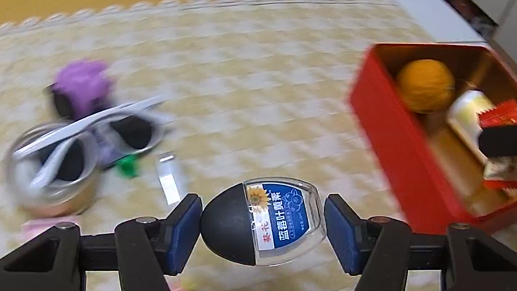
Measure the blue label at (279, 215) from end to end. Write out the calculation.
Physical size ≈ 2.6 cm
Edges: (274, 182), (284, 245)
Size in the image = √((284 - 274)² + (245 - 182)²) = 64 px
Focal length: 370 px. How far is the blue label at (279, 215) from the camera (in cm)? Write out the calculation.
Distance = focal length × physical size / size in the image = 370 × 2.6 / 64 = 15.0 cm
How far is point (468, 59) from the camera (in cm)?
37.6
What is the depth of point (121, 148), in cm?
26.3
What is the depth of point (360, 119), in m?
0.335
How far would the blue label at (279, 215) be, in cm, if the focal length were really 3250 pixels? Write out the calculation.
Distance = focal length × physical size / size in the image = 3250 × 2.6 / 64 = 132.0 cm
